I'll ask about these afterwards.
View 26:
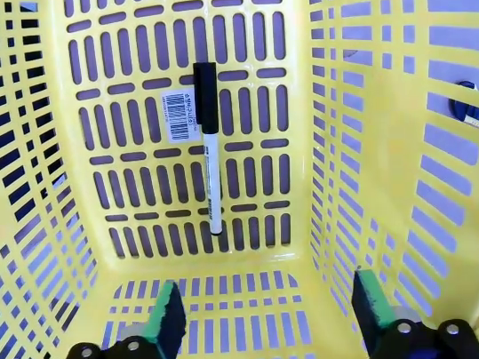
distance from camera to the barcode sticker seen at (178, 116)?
Approx. 0.231 m

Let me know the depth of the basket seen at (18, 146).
Approx. 0.173 m

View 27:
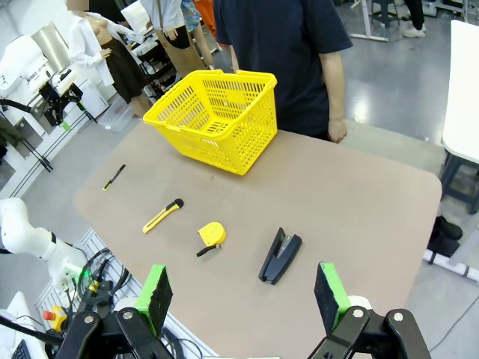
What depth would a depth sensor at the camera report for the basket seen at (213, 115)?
Approx. 0.944 m

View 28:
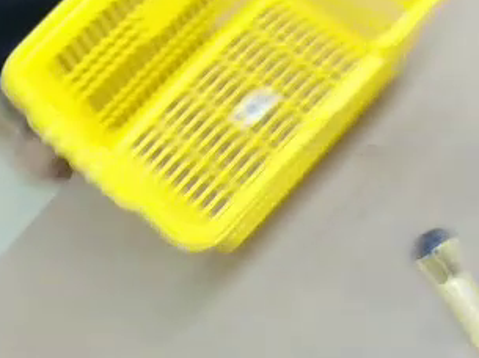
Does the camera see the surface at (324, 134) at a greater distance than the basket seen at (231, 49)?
No

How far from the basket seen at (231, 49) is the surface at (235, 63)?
Approx. 0.021 m

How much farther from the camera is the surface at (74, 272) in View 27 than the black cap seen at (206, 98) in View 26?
0.654 m

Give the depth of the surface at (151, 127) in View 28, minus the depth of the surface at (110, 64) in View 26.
0.428 m

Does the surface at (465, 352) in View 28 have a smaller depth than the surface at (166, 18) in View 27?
Yes

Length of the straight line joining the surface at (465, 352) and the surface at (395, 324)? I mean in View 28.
Approx. 0.079 m

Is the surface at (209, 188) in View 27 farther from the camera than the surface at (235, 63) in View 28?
Yes

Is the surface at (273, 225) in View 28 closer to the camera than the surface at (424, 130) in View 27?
Yes

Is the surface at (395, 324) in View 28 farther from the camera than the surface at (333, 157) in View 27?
No

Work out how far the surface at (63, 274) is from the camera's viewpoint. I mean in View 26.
Approx. 0.215 m

